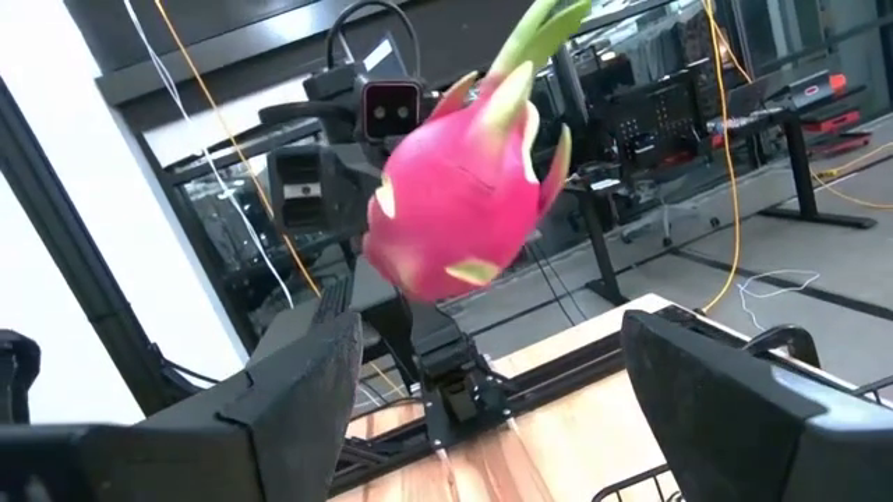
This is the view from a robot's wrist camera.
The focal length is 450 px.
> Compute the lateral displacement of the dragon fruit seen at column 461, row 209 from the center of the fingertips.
0.8 cm to the left.
